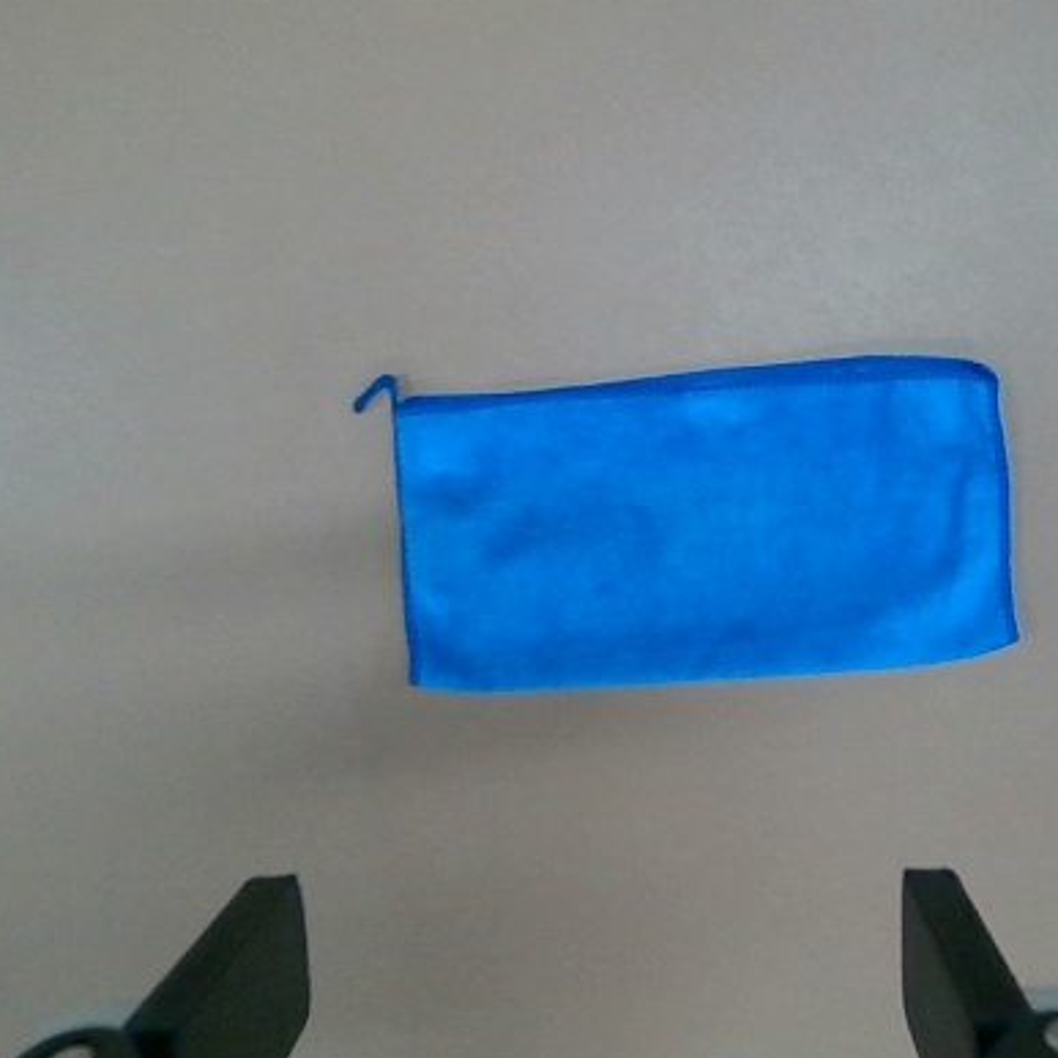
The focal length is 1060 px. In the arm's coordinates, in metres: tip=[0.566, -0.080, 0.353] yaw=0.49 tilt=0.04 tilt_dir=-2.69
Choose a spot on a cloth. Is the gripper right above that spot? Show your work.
Cloth: pixel (755, 520)
Where the gripper would land: (674, 547)
Gap right in the image: about 0.040 m
Gap up in the image: about 0.014 m
Image right, in the arm's axes = (cos(yaw), sin(yaw)) = (cos(0.49), sin(0.49)) = (0.882, 0.471)
Image up, in the arm's axes = (-sin(yaw), cos(yaw)) = (-0.471, 0.882)
Move = gap right * image right + gap up * image up = 0.040 * (0.882, 0.471) + 0.014 * (-0.471, 0.882) = (0.029, 0.031) m
New position = tip + move = (0.566, -0.080) + (0.029, 0.031) = (0.595, -0.049) m
Length of the move = sqrt(0.029^2 + 0.031^2) = 0.042 m
Lined up (within 0.02 m)? 0.042 >= 0.02, so no
